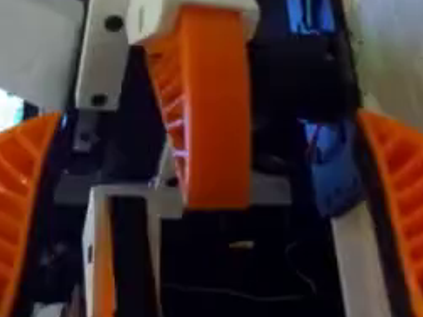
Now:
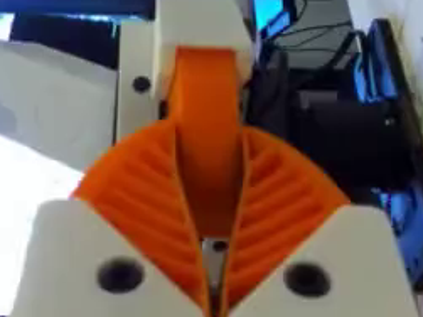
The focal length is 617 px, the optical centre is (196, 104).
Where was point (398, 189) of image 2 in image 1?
[327, 122]
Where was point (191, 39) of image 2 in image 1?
out of view
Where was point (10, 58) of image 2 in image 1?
out of view
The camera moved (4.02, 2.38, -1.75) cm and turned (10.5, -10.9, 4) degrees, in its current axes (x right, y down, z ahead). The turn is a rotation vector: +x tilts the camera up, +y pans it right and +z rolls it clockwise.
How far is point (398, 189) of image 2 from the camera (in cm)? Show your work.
Same point in image 1: (327, 122)
Lens distortion: small
Without the rotation = (327, 122) rotated by (-10.5, 10.9, -4) degrees = (466, 228)
Parallax in x = 466 - 398 = 68 px
Pixels from centre = 466 - 196 = 270 px
Depth = (focal length × move right - pixels from centre × move ahead) / parallax = (617 × 4.02 - 270 × (-1.75)) / 68 = (2480.34 - (-472.5)) / 68 = 2952.84 / 68 = 43.4 cm
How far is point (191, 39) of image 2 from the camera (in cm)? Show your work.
Same point in image 1: out of view, so can't triangulate
Estimated depth ≈ 22.6 cm
